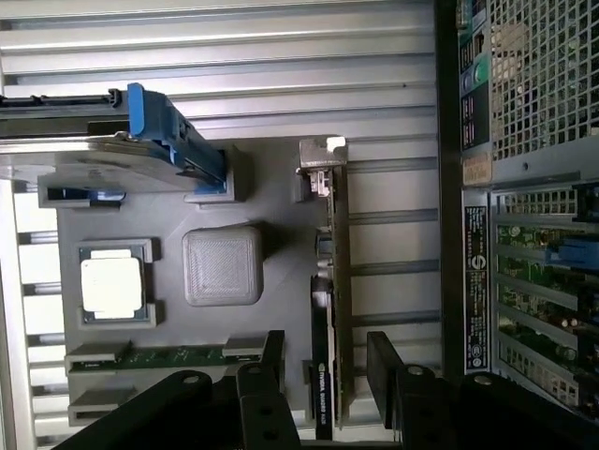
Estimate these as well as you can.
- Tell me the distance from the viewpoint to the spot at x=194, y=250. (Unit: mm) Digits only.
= 135
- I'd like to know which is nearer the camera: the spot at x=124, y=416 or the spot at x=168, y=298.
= spot at x=124, y=416
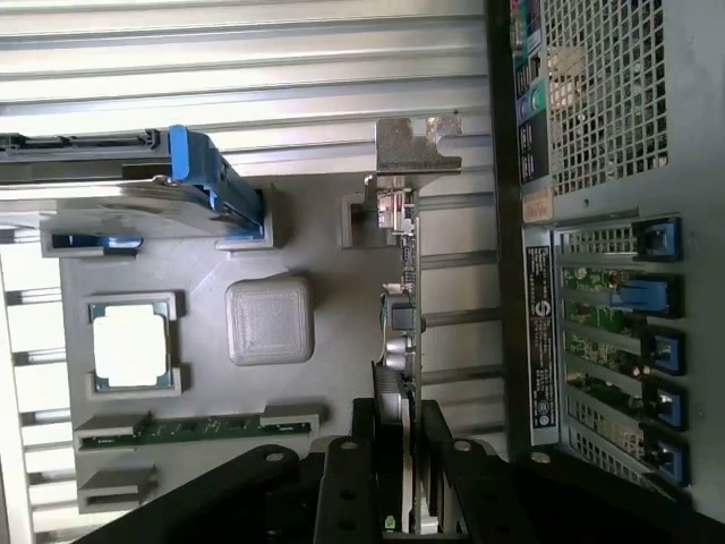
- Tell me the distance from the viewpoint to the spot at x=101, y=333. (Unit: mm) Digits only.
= 269
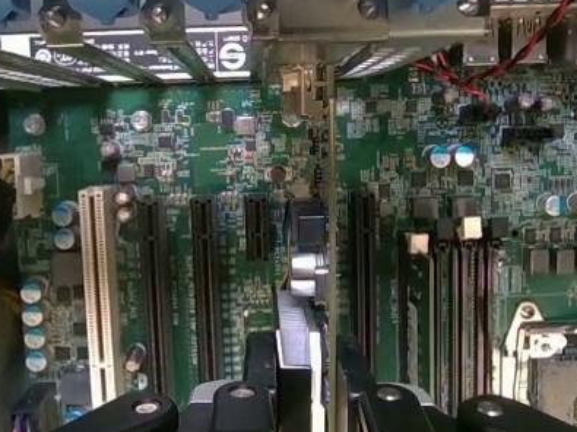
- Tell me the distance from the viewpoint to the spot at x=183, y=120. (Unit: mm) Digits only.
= 219
